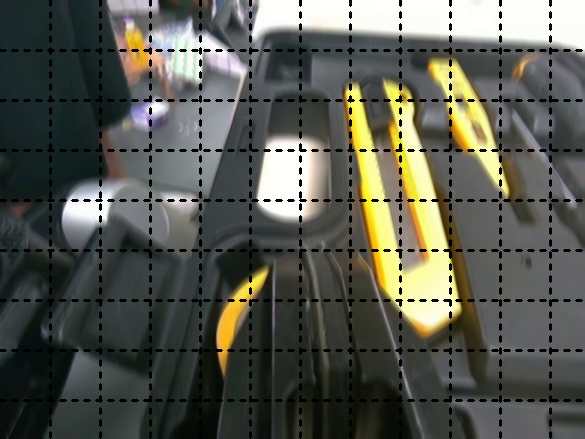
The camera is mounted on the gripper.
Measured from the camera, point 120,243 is 87 millimeters away.
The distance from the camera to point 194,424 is 79 millimeters.
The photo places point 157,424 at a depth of 73 millimeters.
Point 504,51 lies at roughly 211 millimeters from the camera.
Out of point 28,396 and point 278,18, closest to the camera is point 28,396.
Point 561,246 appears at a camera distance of 117 millimeters.
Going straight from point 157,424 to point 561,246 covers 129 millimeters.
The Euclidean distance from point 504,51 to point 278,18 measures 182 millimeters.
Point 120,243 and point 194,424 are 45 millimeters apart.
